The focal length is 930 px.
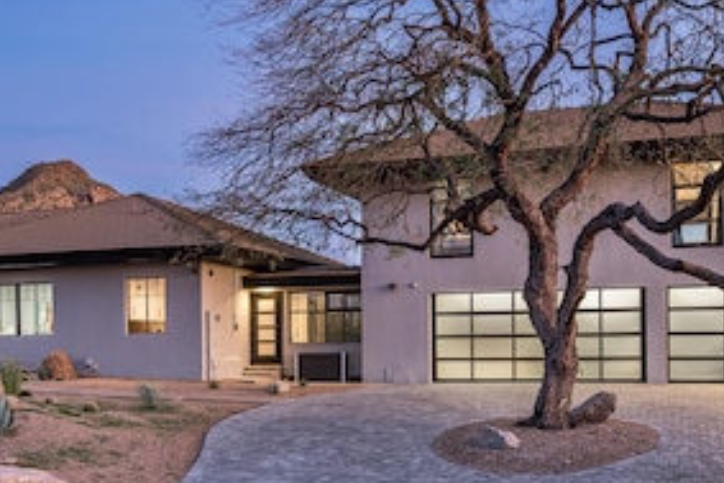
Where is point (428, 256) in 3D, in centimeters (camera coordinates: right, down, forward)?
(152, 38, 2255)

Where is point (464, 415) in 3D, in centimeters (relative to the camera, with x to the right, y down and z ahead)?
(163, 285, 1549)

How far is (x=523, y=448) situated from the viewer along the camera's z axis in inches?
489

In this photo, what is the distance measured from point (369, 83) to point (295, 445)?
520 centimetres

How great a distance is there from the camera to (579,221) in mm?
21161

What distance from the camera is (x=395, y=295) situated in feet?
74.3

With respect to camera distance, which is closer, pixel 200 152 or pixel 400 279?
pixel 200 152

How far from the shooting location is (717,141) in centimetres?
1726

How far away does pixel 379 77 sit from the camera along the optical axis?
1329 cm

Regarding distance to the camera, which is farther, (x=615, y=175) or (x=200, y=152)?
(x=615, y=175)

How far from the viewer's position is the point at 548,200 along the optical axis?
14.1 meters

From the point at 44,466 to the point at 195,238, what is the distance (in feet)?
31.1

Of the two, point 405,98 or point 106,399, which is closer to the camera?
point 405,98

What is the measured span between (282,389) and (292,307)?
6.30 metres

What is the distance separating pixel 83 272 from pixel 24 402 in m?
8.95

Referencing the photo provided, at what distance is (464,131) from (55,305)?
13849mm

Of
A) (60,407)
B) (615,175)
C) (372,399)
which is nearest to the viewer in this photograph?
(60,407)

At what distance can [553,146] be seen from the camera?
611 inches

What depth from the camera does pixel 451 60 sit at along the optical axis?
1311 centimetres

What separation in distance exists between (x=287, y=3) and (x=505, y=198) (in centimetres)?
423

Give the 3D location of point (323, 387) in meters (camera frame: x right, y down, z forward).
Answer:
(-0.92, 3.37, 21.47)

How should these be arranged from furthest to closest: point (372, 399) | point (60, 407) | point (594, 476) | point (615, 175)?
1. point (615, 175)
2. point (372, 399)
3. point (60, 407)
4. point (594, 476)

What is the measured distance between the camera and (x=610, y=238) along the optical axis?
71.2 feet
